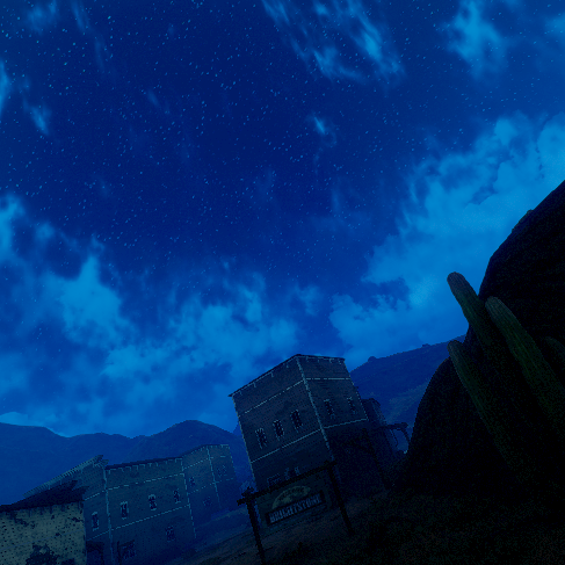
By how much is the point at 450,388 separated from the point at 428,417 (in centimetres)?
219

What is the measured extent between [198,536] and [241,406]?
3249 cm

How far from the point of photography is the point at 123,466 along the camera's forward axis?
4497cm

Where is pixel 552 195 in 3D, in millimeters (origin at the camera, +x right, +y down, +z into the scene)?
(9250, -2930, 12006)

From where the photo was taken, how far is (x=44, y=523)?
1075 inches

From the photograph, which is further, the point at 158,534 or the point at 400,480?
the point at 158,534

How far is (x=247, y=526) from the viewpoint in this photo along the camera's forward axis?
150ft

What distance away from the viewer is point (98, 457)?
144 ft

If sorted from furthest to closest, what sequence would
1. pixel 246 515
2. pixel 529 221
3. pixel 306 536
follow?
pixel 246 515, pixel 306 536, pixel 529 221

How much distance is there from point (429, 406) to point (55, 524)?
29626 mm

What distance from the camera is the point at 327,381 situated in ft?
107

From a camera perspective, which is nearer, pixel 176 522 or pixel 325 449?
pixel 325 449

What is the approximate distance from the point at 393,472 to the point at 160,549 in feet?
124

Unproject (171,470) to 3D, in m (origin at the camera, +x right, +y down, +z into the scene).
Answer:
(-14.64, 25.38, 50.56)

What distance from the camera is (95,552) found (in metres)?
40.2

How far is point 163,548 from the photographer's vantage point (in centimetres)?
4389

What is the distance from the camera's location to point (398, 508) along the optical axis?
1136cm

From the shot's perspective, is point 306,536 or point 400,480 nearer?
point 400,480

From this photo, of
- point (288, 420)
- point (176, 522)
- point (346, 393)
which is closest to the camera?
point (288, 420)

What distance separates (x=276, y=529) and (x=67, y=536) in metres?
25.7

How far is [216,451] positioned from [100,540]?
27646mm

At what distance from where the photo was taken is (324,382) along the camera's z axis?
32.0m

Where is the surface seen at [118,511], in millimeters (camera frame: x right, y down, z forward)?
(-17823, 25408, 42039)
